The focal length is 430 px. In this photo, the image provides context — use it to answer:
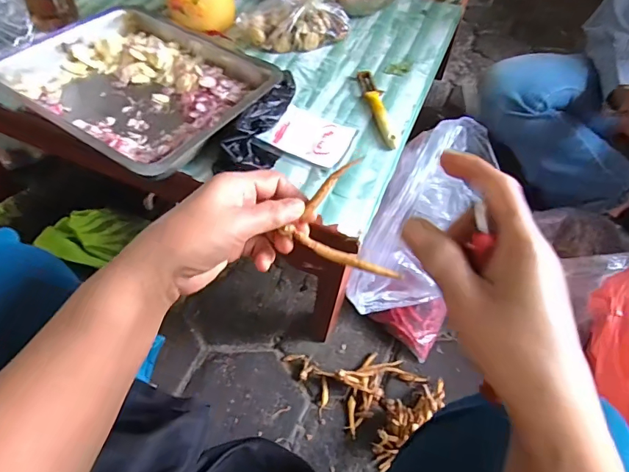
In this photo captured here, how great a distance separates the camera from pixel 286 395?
73.6 cm

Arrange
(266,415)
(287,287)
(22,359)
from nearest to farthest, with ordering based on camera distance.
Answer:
1. (22,359)
2. (266,415)
3. (287,287)

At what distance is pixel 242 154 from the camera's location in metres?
0.549

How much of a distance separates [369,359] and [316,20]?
59.4 centimetres

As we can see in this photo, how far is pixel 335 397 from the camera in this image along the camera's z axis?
0.740m

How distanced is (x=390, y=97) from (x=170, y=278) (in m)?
0.523

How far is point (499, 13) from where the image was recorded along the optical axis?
155.6 cm

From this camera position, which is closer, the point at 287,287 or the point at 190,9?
the point at 190,9

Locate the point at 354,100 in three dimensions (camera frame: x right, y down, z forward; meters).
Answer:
(0.062, -0.210, 0.665)

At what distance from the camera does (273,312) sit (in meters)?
0.829

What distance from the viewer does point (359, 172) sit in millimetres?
570

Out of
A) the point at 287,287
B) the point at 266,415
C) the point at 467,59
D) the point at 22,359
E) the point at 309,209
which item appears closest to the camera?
the point at 22,359

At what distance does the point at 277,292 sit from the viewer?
0.855 meters

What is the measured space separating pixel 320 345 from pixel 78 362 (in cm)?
56.1

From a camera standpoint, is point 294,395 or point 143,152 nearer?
point 143,152

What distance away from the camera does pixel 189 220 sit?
0.283 metres

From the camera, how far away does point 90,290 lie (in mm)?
270

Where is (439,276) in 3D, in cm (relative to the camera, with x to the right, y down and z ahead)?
(6.7, 2.2, 23.1)

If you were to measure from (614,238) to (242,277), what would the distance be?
2.584ft

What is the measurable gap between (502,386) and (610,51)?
88.3 centimetres

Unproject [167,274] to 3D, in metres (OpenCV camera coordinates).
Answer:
(-0.095, 0.025, 0.276)

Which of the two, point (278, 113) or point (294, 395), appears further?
point (294, 395)

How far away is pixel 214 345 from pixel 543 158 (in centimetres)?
73.5
